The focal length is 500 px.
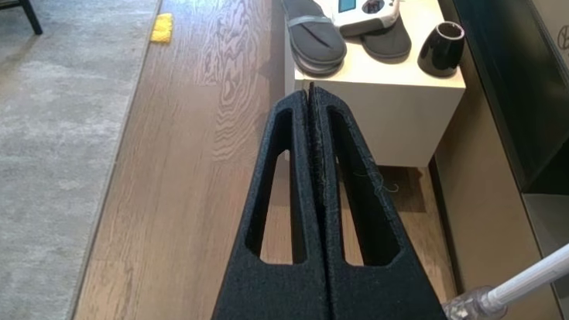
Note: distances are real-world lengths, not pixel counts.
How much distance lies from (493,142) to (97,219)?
3.147 feet

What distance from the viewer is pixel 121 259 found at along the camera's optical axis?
1.209 meters

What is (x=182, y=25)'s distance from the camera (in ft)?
5.734

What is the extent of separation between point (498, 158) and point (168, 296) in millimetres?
792

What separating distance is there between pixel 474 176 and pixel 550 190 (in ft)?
0.692

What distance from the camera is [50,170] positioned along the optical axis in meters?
1.333

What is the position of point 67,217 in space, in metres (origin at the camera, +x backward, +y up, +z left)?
(-1.256, -0.144, 0.550)

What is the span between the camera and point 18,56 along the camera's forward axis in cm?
158.2

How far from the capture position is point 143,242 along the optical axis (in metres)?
1.239

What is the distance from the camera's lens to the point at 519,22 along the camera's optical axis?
100.3 centimetres

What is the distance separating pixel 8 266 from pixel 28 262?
4.3cm

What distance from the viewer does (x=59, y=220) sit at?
49.27 inches

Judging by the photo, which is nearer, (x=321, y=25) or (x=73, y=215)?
(x=321, y=25)

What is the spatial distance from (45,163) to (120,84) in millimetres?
351

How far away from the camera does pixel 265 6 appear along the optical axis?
6.116 feet

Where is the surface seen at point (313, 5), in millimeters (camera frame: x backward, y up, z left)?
(-1182, 371, -70)

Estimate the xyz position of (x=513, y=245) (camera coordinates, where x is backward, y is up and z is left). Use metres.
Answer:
(-0.994, -0.164, -0.444)

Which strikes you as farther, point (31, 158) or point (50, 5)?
point (50, 5)

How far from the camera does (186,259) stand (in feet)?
4.017

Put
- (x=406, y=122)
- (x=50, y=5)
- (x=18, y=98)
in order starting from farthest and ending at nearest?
(x=50, y=5), (x=18, y=98), (x=406, y=122)

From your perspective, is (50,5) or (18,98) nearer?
(18,98)

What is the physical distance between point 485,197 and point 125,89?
1.075m

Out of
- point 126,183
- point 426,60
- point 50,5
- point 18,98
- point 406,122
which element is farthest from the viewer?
point 50,5
